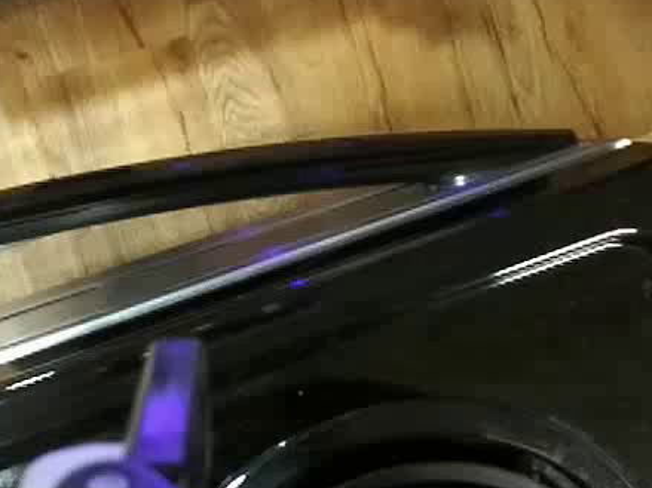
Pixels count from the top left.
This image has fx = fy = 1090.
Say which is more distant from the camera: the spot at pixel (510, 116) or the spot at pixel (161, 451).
The spot at pixel (510, 116).

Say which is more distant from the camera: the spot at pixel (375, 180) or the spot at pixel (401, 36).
The spot at pixel (401, 36).

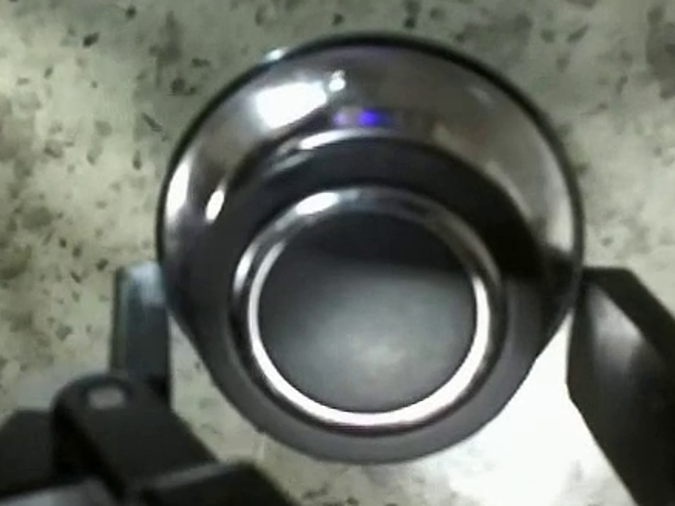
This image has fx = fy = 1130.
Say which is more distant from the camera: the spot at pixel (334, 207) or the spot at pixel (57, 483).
The spot at pixel (334, 207).

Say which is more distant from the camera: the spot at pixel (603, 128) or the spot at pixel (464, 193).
The spot at pixel (603, 128).

